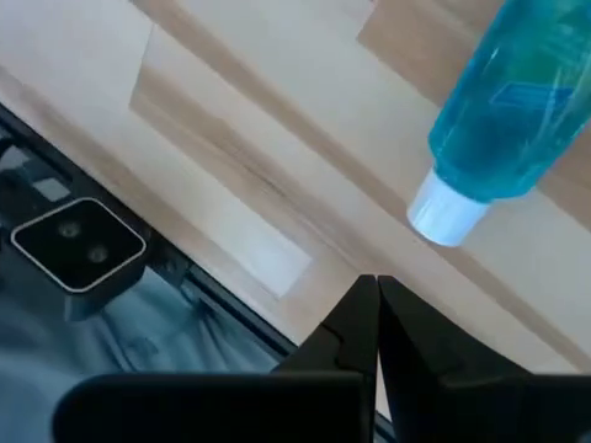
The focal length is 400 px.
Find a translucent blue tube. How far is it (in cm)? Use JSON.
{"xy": [536, 100], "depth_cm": 10.4}
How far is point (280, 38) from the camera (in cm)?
14.2
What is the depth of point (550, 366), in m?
0.162
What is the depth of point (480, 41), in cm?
11.3
